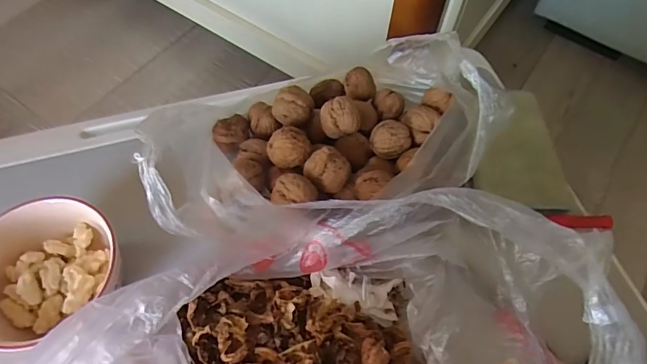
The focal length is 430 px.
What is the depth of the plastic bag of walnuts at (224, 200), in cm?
36.6
